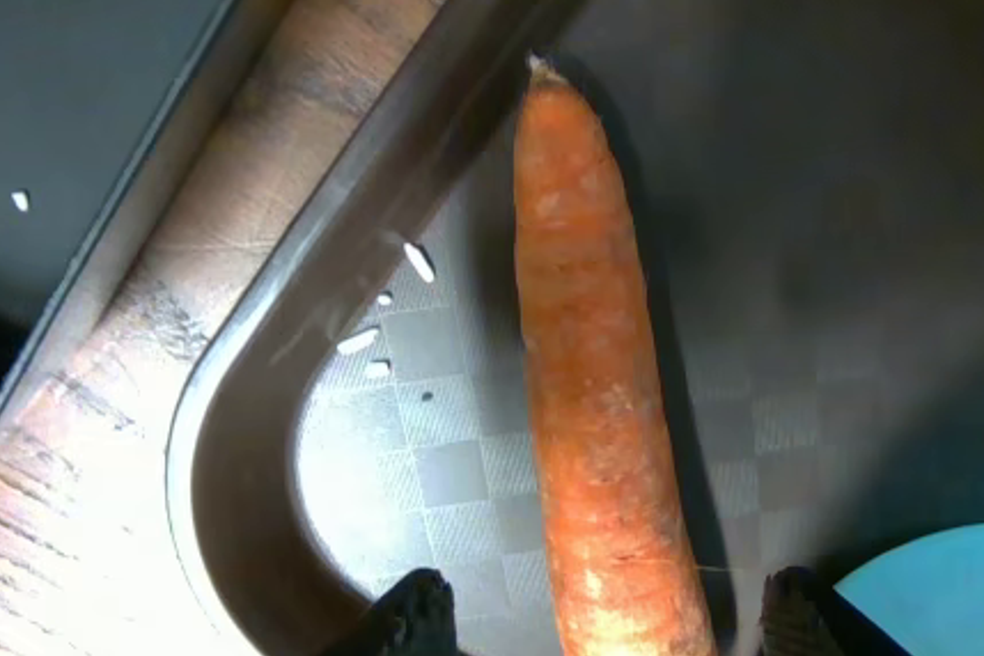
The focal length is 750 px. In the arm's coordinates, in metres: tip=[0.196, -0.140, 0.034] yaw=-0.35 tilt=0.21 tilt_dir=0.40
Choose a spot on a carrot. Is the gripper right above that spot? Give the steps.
Carrot: pixel (638, 650)
Where the gripper would land: (574, 519)
Error right in the image ~ 0.010 m
Error up in the image ~ -0.023 m
Image right, in the arm's axes = (cos(yaw), sin(yaw)) = (cos(-0.35), sin(-0.35)) = (0.939, -0.343)
Image up, in the arm's axes = (-sin(yaw), cos(yaw)) = (0.343, 0.939)
Move = error right * image right + error up * image up = 0.010 * (0.939, -0.343) + (-0.023) * (0.343, 0.939) = (0.002, -0.025) m
New position = tip + move = (0.196, -0.140) + (0.002, -0.025) = (0.198, -0.165) m
Distance to move = sqrt(0.002**2 + (-0.025)**2) = 0.025 m
Lined up (within 0.02 m)? 0.025 >= 0.02, so no
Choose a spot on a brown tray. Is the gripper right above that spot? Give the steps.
Brown tray: pixel (975, 221)
Where the gripper would land: (574, 519)
Error right in the image ~ 0.075 m
Error up in the image ~ 0.042 m
Image right, in the arm's axes = (cos(yaw), sin(yaw)) = (cos(-0.35), sin(-0.35)) = (0.939, -0.343)
Image up, in the arm's axes = (-sin(yaw), cos(yaw)) = (0.343, 0.939)
Move = error right * image right + error up * image up = 0.075 * (0.939, -0.343) + 0.042 * (0.343, 0.939) = (0.085, 0.014) m
New position = tip + move = (0.196, -0.140) + (0.085, 0.014) = (0.281, -0.126) m
Distance to move = sqrt(0.085**2 + 0.014**2) = 0.086 m
Lined up (within 0.02 m)? 0.086 >= 0.02, so no
